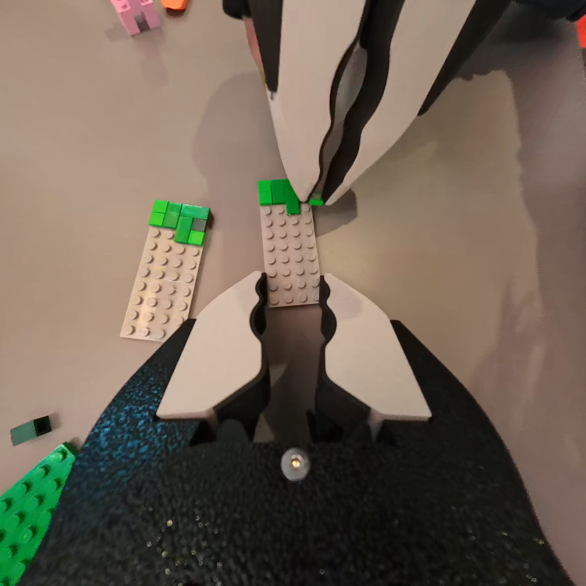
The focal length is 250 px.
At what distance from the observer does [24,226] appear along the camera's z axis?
0.460 ft

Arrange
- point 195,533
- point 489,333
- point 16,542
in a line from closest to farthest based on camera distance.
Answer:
point 195,533, point 16,542, point 489,333

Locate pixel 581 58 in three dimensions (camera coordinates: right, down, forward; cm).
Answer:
(25.4, -20.7, 21.7)

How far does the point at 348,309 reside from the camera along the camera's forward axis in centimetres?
10.0

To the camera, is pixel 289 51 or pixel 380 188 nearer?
pixel 289 51

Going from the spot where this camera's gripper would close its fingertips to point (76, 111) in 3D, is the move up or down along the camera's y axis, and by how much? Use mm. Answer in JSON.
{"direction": "up", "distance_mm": 109}

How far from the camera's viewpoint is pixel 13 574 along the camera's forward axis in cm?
10.0

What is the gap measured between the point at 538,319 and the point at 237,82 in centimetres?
26.1

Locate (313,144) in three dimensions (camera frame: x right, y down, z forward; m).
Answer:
(0.009, -0.065, 0.108)

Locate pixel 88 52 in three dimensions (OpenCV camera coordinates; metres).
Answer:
(-0.142, -0.166, 0.170)

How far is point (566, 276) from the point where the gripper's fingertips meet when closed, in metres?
0.186

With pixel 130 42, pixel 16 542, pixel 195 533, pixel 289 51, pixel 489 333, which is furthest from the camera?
pixel 130 42

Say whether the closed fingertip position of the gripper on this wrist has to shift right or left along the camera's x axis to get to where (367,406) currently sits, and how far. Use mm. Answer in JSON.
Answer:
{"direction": "right", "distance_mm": 19}

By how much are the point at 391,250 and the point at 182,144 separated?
0.502 feet

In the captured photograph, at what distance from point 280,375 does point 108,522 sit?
97mm

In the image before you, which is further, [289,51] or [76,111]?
[76,111]

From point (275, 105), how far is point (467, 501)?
0.128m

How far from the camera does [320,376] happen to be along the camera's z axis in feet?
0.242

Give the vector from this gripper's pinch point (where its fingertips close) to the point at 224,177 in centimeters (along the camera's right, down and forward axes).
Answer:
(-4.4, -6.6, 1.6)

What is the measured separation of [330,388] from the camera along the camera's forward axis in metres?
0.070

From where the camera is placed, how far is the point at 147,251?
0.471 ft

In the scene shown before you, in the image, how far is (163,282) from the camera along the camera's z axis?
0.141 m

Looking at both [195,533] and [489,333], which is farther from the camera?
[489,333]

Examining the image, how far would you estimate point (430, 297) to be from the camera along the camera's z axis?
0.154 metres

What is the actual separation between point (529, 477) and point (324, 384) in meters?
0.156

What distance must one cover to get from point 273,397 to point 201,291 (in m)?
0.072

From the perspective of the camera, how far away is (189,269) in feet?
0.470
